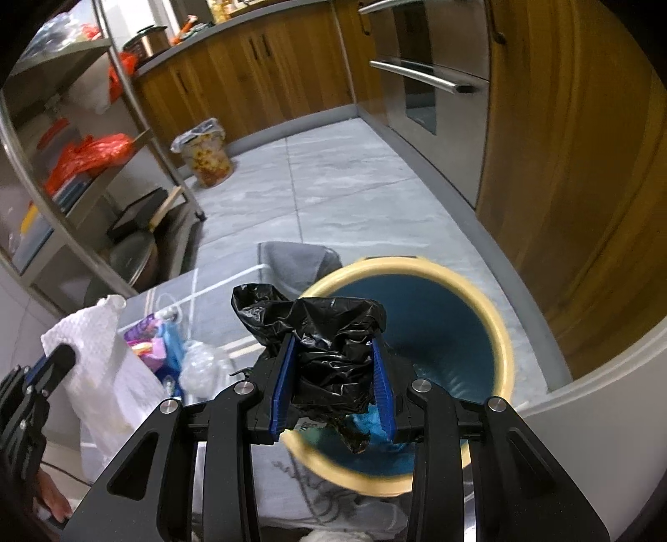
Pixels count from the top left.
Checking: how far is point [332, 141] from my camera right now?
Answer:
114.3 centimetres
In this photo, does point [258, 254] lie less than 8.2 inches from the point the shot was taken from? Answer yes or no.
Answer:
no
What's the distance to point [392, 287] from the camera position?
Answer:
32.1 centimetres
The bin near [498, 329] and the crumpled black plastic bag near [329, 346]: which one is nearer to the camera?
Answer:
the crumpled black plastic bag
